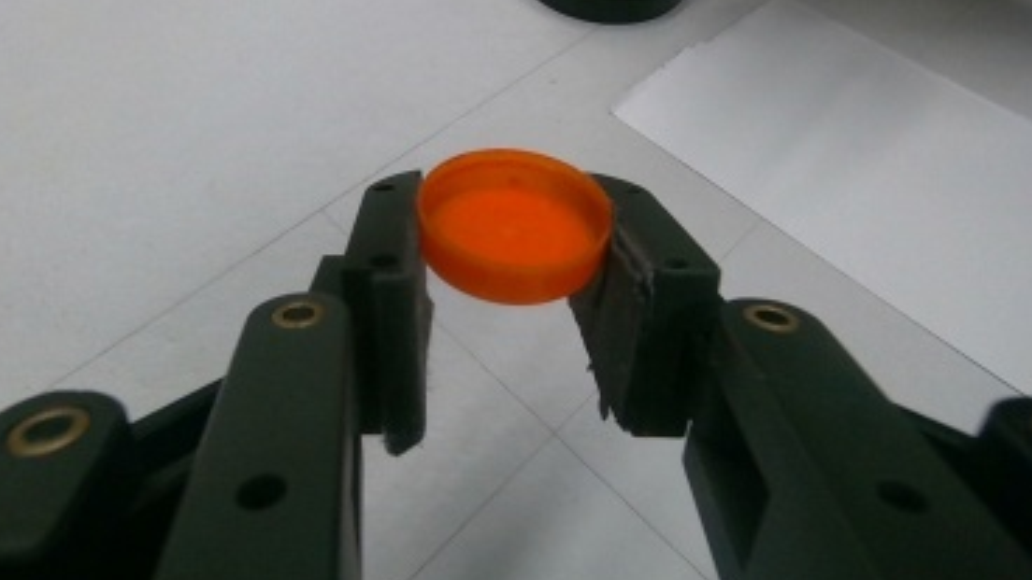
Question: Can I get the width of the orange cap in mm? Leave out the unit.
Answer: 31

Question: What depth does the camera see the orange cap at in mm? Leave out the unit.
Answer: 101

